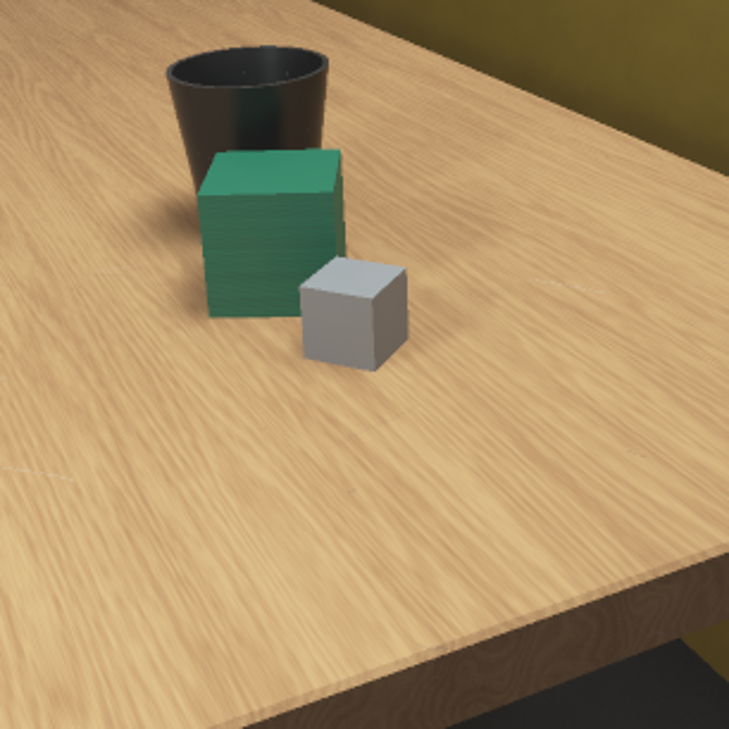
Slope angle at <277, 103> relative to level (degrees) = 82
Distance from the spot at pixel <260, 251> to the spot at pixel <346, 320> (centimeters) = 6
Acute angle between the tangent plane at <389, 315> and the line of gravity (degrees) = 0
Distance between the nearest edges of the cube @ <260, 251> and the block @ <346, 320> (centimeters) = 1
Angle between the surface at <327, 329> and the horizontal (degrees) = 90
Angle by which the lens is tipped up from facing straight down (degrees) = 62
